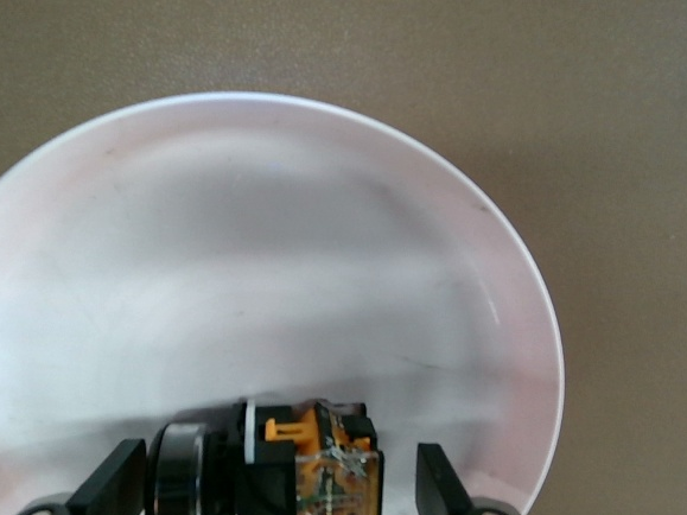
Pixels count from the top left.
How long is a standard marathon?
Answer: About 42.2 kilometres
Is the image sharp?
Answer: No, somewhat soft and blurry
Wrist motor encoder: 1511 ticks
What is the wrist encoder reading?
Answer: 1511 ticks
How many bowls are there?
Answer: There is one bowl.
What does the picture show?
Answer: A round white bowl on a plain brown surface, with a black and orange mechanical object between dark gripper fingers at the bottom edge.
Distance of the spot at column 278, row 481 from the gripper fingertips?
Answer: 3.9cm
